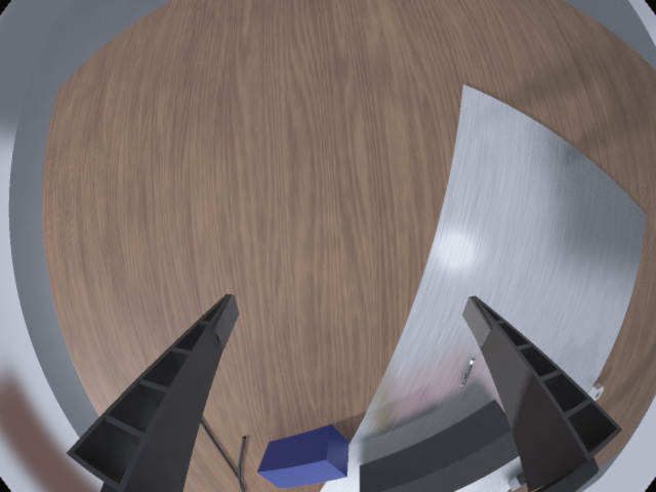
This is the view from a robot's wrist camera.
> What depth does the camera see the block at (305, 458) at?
13.6 centimetres
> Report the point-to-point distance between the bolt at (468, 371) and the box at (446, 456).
7.4 centimetres
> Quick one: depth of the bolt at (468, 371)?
14.3 centimetres
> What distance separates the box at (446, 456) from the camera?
12.7 centimetres
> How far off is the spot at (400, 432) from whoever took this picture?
15.7 centimetres
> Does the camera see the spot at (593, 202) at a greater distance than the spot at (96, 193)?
No
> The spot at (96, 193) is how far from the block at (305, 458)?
29.7 centimetres
